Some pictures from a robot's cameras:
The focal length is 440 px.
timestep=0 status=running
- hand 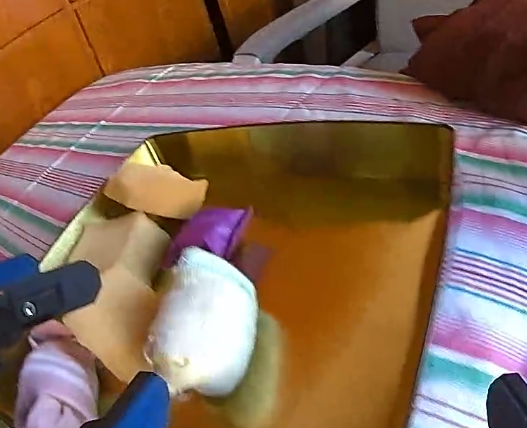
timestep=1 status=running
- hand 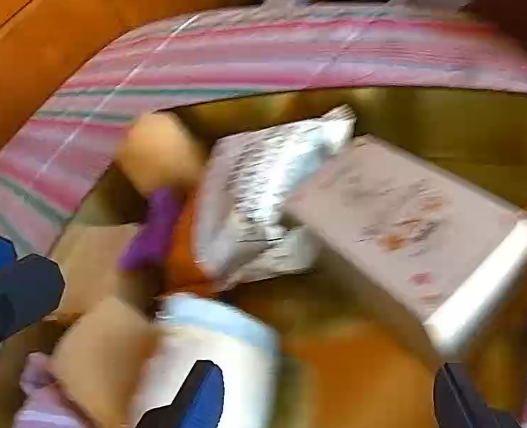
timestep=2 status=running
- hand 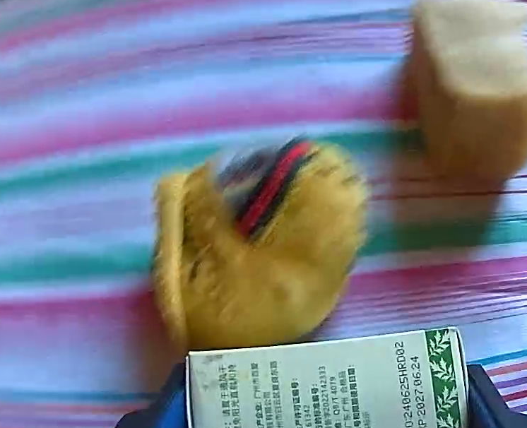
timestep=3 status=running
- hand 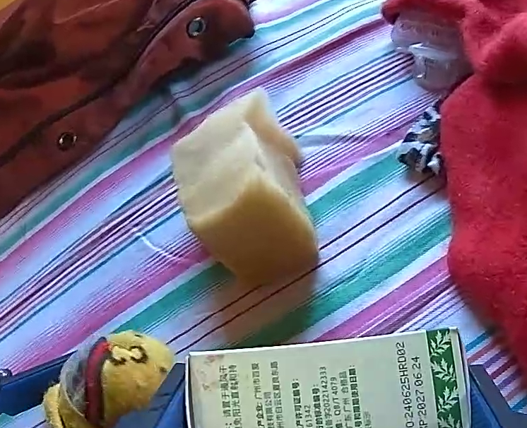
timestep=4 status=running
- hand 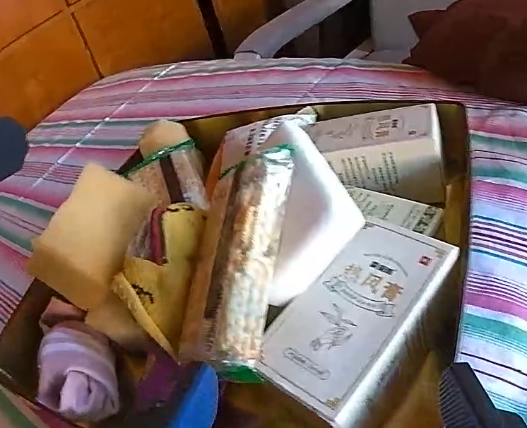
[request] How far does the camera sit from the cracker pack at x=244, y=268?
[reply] 6.9 inches.
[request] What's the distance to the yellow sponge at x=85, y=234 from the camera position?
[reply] 9.5 inches.
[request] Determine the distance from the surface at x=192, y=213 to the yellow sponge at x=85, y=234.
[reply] 2.8 inches.
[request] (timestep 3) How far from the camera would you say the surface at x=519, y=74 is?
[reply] 5.5 inches.
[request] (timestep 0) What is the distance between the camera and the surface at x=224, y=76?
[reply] 23.4 inches.
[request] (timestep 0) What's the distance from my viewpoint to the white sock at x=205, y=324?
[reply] 8.4 inches.
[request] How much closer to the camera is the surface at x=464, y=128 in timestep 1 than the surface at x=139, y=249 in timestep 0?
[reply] 3.8 inches.
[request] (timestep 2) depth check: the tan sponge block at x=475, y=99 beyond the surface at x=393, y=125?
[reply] No.
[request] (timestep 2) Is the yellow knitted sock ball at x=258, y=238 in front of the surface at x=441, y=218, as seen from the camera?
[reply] Yes.
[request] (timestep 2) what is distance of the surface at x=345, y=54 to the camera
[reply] 8.0 inches.
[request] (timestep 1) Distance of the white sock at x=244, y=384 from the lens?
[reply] 6.5 inches.
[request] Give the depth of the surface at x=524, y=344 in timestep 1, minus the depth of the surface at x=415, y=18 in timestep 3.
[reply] -2.9 inches.
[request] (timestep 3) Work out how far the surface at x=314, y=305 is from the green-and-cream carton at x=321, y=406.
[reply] 3.5 inches.
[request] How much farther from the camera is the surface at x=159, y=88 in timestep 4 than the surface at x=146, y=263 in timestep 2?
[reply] 19.1 inches.
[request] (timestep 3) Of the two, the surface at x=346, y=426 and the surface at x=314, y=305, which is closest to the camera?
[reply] The surface at x=346, y=426.
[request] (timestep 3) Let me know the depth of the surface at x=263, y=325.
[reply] 7.2 inches.
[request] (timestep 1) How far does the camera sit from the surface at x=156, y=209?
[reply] 10.2 inches.
